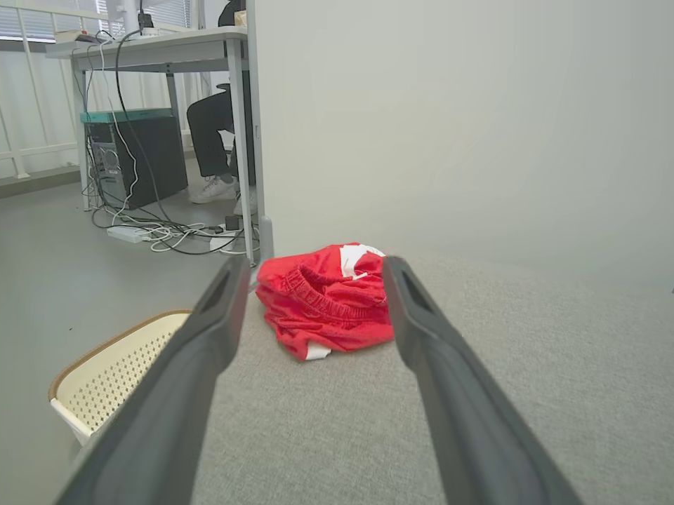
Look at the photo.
(1) Is it the case that pixel (658, 217) lies farther from the camera than pixel (141, 90)?
Solution: No.
(2) Where along the depth axis is pixel (344, 394), counting from the camera? Answer in inches. No need to be exact.
Solution: Approx. 11 inches.
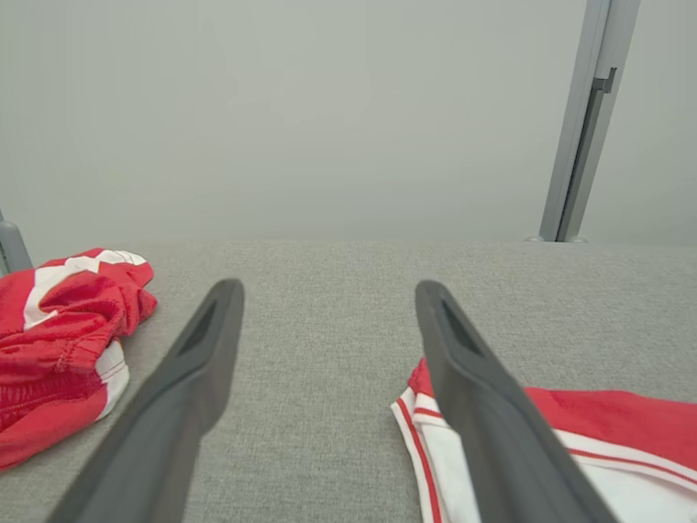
(3) Is it the case that pixel (149, 486) lies farther from the camera than pixel (494, 194)?
Solution: No.
(4) Where along the depth axis is pixel (337, 102), counting from the camera? Answer in inches. No need to be exact.
Solution: Approx. 27 inches.
